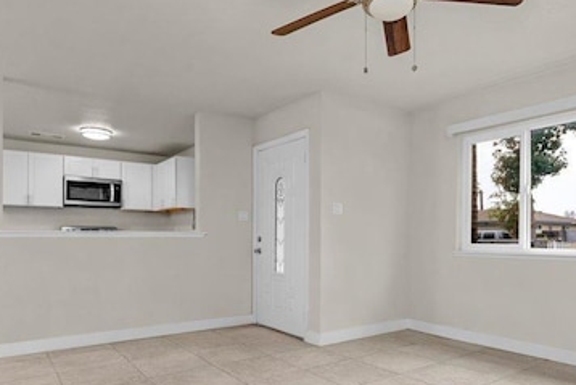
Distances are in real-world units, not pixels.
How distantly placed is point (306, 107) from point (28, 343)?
334 cm

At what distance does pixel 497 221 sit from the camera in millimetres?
4066

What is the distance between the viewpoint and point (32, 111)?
5016mm

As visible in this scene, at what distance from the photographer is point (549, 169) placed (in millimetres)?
3770

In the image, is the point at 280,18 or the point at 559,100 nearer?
the point at 280,18

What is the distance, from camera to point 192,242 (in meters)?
4.75

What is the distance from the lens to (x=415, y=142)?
4808 millimetres

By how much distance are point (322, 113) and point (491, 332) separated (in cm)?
258

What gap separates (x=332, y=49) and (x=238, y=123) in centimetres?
208

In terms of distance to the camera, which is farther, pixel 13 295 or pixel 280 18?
pixel 13 295

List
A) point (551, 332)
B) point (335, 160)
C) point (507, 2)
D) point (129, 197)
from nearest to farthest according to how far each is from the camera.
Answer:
point (507, 2) → point (551, 332) → point (335, 160) → point (129, 197)

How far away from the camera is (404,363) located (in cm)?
335

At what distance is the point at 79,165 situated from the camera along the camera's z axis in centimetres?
640

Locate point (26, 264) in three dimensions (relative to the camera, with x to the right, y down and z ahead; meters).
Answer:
(-2.31, 0.66, 3.82)

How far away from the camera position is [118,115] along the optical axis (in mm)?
5159

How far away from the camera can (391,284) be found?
455 centimetres

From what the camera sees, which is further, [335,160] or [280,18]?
[335,160]

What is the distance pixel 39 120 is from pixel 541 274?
565 cm

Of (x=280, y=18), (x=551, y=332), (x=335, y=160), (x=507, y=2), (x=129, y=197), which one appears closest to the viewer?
(x=507, y=2)

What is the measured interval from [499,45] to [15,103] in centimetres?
466

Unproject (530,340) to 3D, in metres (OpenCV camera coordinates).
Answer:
(2.09, 1.28, 3.55)

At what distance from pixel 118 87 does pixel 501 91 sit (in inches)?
140

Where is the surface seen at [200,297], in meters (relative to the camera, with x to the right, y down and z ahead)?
(-0.97, 1.18, 4.70)
